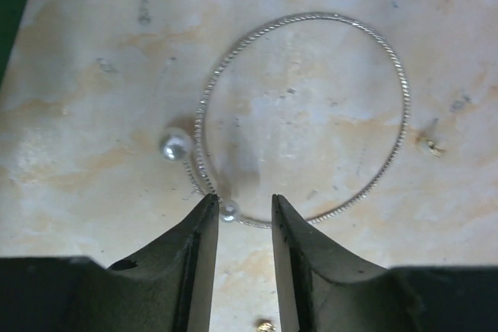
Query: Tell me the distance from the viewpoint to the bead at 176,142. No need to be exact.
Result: About 0.15 m
